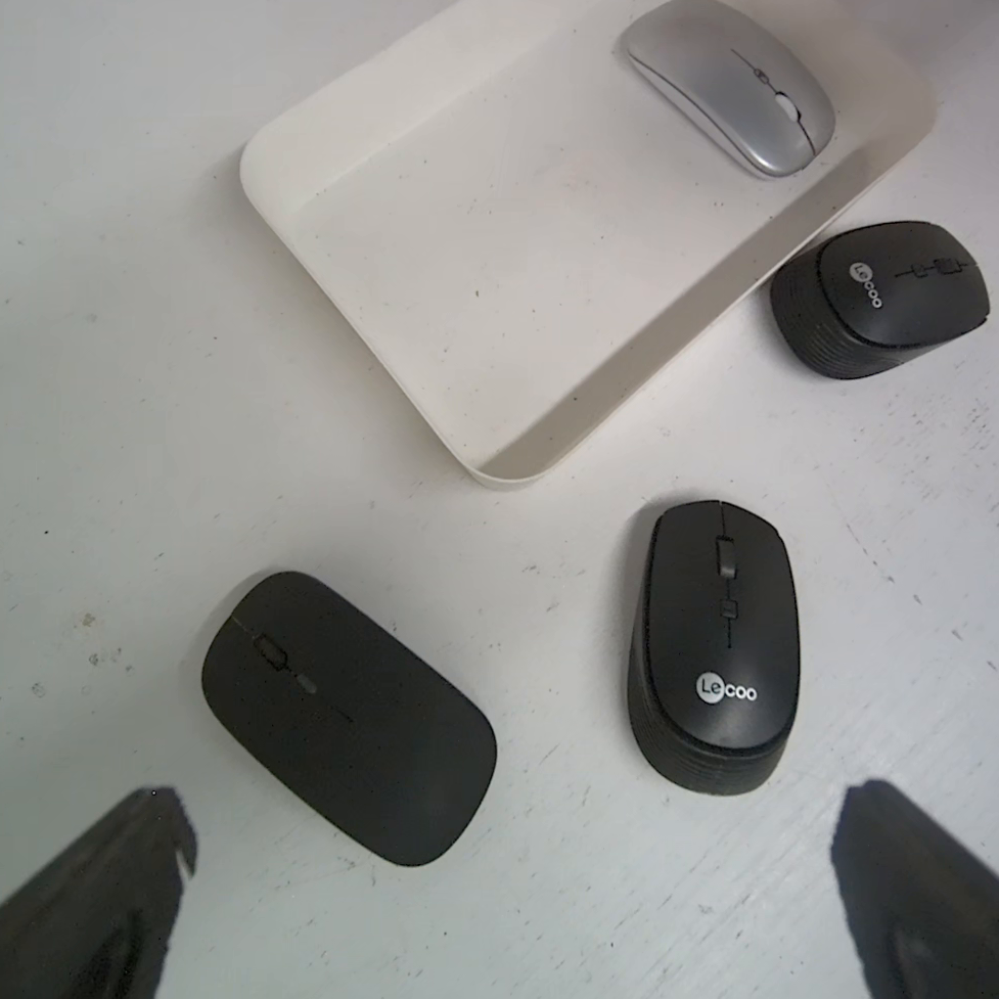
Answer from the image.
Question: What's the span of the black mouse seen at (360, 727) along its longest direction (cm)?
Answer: 11.0 centimetres

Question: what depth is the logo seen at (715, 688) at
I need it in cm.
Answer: 23.7 centimetres

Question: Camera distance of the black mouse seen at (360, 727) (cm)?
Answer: 23.9 centimetres

